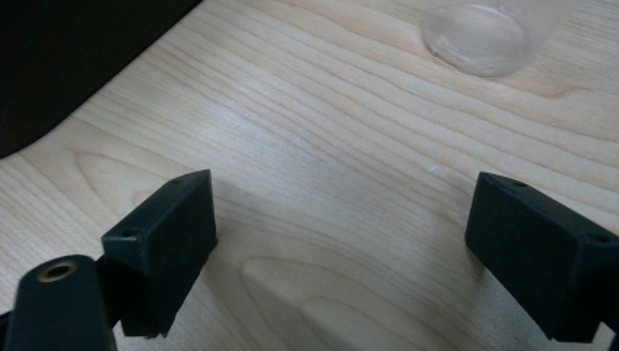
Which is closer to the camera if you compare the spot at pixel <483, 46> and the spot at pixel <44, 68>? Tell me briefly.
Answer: The spot at pixel <44, 68>, I think.
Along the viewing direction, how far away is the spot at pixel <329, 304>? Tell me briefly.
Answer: Roughly 9.1 centimeters.
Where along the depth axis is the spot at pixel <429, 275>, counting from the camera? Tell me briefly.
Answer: Its depth is about 9.5 centimeters.
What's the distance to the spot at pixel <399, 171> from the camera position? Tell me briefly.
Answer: The depth is 11.1 centimeters.
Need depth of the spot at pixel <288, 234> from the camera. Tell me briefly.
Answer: It's about 10.1 centimeters away.
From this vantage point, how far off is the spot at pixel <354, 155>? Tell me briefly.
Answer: Maybe 11.4 centimeters.
